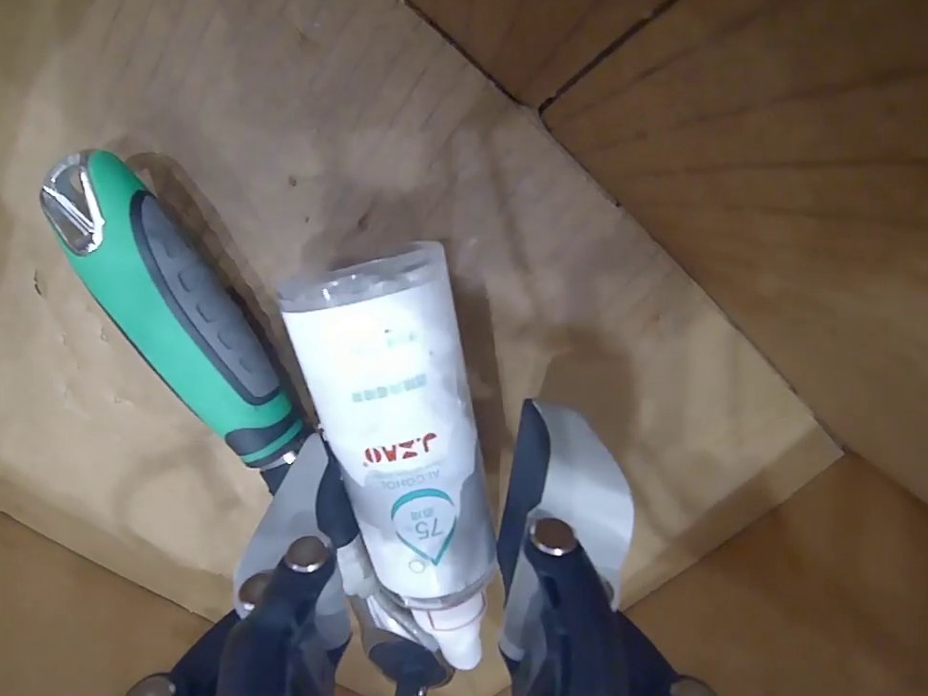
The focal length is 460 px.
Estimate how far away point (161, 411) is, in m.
0.157
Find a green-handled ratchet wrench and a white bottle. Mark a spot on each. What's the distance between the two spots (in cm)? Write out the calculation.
Green-handled ratchet wrench: at (164, 296), depth: about 11.2 cm
White bottle: at (375, 338), depth: about 9.2 cm
Difference across the image: about 5.9 cm
Depth difference = 11.2 - 9.2 = 2.0 cm
Distance = sqrt(difference across the image^2 + depth difference^2) = sqrt(5.9^2 + 2.0^2) = 6.2 cm
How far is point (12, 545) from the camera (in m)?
0.164
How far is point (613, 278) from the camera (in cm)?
13.9
